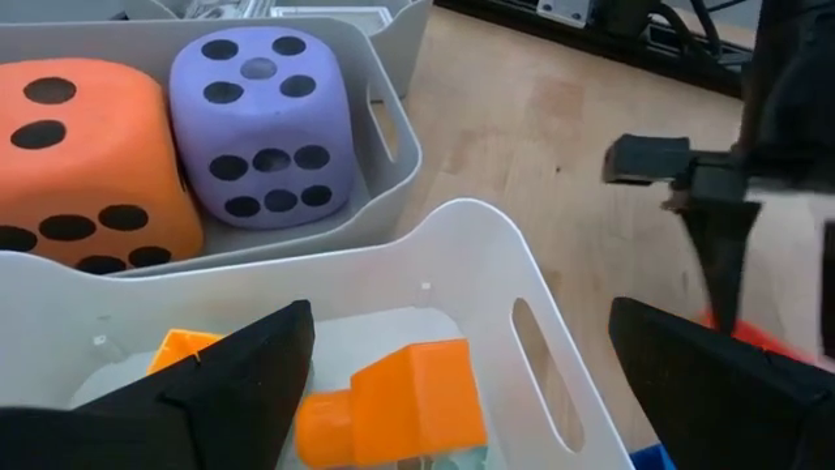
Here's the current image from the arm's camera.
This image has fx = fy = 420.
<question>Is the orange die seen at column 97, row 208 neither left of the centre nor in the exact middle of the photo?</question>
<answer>No</answer>
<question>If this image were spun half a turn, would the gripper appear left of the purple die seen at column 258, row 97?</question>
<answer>Yes</answer>
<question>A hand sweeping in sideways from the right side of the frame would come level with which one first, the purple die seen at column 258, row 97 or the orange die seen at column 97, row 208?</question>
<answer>The purple die</answer>
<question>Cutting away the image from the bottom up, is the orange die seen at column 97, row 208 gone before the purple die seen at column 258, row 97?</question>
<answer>Yes</answer>
